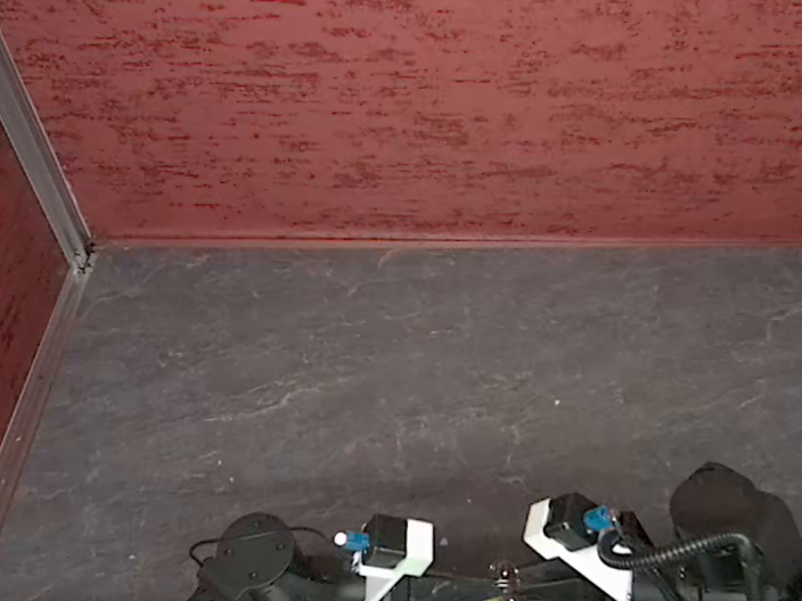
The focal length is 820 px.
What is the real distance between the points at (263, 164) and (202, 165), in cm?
8.7
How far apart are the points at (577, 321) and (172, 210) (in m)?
0.618
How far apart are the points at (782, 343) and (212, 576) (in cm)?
84.8
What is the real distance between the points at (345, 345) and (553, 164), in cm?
38.4
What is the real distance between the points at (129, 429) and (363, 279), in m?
0.380
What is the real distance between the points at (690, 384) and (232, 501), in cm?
60.1
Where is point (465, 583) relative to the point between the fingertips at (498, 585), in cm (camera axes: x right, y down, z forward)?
-2.8, -0.7, -1.6
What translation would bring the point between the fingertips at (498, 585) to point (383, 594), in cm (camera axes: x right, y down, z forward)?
-9.1, -0.9, -5.0
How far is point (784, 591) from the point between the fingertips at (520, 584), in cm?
22.2
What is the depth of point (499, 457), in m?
1.014
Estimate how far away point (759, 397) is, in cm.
107.3
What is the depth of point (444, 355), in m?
1.114
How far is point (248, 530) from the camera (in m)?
0.613
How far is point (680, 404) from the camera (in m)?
1.068
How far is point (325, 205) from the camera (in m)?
1.215
